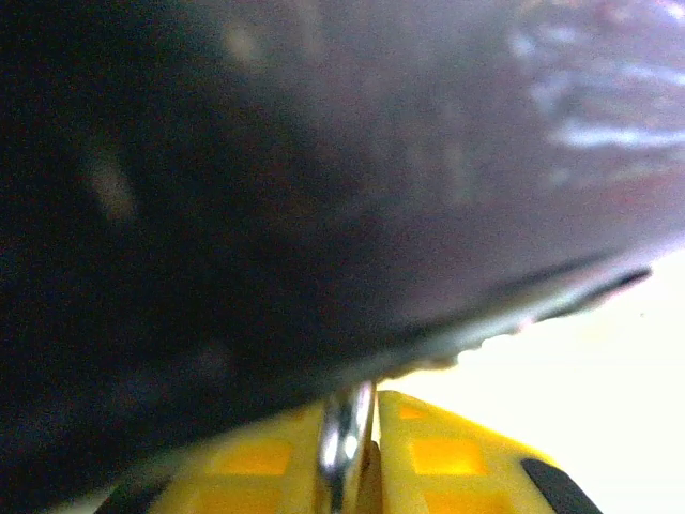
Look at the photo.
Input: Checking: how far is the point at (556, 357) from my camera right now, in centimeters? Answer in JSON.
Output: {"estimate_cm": 15.4}
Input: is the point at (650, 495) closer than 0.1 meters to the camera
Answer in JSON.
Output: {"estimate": false}
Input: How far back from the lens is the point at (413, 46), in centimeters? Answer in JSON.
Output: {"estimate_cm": 15.3}
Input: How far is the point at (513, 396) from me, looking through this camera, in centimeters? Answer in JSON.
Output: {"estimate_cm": 13.9}
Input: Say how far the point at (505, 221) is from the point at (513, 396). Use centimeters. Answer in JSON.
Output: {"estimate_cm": 6.1}
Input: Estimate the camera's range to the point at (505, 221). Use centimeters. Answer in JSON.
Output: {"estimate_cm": 15.4}
